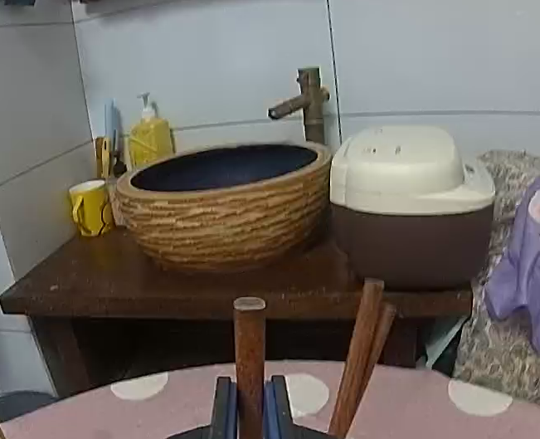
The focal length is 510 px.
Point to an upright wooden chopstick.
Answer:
(248, 341)

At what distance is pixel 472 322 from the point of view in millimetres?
680

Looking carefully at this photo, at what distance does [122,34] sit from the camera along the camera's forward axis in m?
1.091

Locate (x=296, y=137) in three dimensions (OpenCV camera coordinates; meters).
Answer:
(0.058, -0.180, 1.110)

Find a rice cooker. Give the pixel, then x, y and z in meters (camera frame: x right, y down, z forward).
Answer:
[408,204], at (0.172, -0.020, 0.620)

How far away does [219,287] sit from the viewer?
76.5 cm

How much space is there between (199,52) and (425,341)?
758mm

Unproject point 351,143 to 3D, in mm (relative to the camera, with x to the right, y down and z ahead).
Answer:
(122, -116, 758)

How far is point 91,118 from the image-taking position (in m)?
1.171

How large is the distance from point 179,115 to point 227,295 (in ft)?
1.800

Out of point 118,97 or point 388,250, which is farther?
point 118,97

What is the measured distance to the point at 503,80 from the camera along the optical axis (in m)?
0.997

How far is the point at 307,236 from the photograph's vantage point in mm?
838

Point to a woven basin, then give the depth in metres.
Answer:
[226,204], 0.731 metres

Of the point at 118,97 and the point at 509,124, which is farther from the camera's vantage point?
the point at 118,97

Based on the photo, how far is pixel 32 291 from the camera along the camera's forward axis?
2.693ft

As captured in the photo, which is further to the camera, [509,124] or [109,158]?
[109,158]

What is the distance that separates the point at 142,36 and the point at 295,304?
730 millimetres

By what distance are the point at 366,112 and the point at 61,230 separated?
702mm

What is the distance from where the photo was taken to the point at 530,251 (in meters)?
0.648
